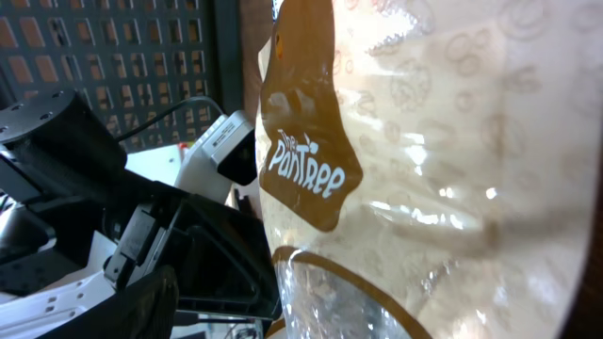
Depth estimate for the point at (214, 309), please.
Estimated at 0.157 meters.
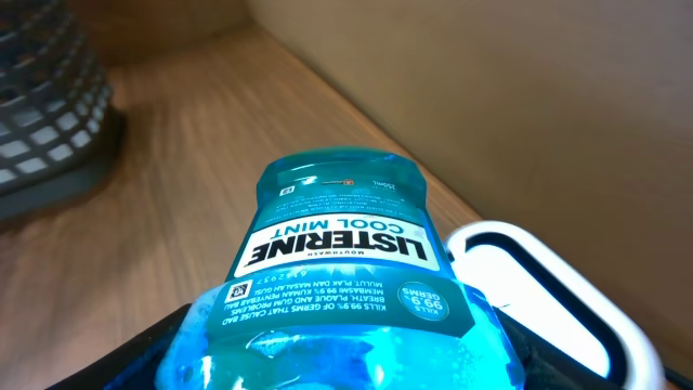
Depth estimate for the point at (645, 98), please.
Estimated at 0.142 meters.
